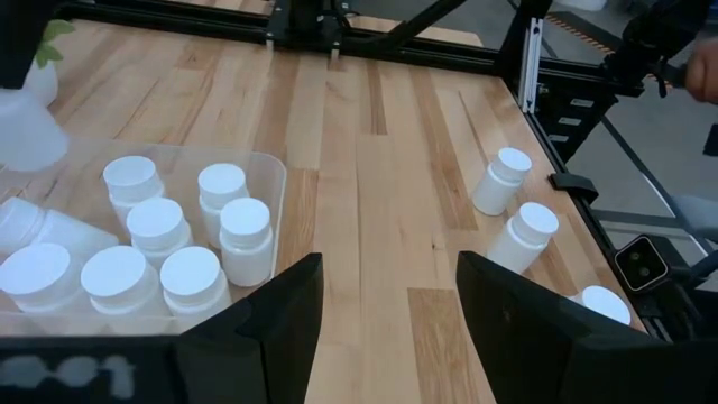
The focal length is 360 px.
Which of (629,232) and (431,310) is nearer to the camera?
(431,310)

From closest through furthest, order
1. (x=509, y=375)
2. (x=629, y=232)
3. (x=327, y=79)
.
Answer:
(x=509, y=375) < (x=327, y=79) < (x=629, y=232)

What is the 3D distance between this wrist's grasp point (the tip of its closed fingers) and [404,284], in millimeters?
233

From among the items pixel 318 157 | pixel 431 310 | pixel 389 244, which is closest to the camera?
pixel 431 310

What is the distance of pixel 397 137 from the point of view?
0.49m

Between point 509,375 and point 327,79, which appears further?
point 327,79

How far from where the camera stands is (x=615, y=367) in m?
0.05

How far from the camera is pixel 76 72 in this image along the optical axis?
0.47 m

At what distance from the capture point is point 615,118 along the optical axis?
2466 millimetres

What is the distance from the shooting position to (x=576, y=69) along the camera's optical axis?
684mm

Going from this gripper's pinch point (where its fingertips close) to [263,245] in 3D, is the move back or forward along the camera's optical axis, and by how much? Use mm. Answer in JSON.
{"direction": "forward", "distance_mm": 161}

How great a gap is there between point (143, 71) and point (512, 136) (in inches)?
20.97

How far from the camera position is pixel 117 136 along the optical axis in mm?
404

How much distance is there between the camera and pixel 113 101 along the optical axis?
445 mm

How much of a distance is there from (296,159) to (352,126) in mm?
104

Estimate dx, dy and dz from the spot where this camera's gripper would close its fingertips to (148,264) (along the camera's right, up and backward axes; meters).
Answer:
(-0.147, -0.019, -0.122)

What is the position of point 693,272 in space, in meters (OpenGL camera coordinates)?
(0.309, -0.062, -0.334)

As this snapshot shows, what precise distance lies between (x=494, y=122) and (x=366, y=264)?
340 mm

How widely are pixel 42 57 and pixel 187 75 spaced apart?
0.19m

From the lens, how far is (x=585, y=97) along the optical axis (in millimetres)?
686

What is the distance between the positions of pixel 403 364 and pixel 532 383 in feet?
0.77

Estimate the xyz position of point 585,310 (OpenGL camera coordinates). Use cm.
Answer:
(4.2, -2.0, -6.7)

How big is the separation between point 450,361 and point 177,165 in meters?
0.28

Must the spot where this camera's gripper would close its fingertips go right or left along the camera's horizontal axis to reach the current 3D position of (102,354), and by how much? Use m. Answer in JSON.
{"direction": "left", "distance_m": 0.035}

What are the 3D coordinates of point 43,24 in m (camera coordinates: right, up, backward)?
(-0.185, 0.105, -0.209)

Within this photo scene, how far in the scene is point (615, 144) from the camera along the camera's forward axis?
2.26 metres

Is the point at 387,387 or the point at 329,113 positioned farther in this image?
the point at 329,113
